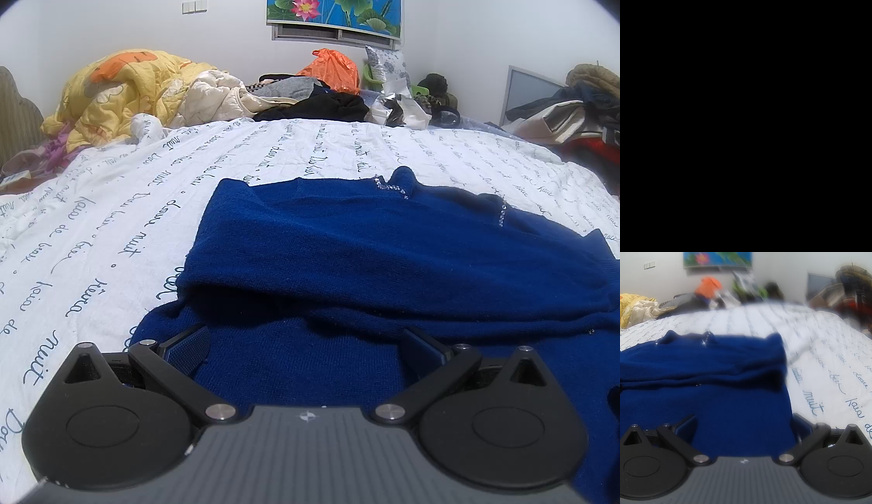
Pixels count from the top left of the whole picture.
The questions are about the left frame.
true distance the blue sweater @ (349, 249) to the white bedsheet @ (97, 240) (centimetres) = 23.2
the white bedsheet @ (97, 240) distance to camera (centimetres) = 22.3
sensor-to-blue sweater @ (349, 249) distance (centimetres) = 16.8
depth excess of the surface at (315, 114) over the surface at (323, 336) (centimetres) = 50.3
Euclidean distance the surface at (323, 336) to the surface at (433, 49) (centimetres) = 313.3
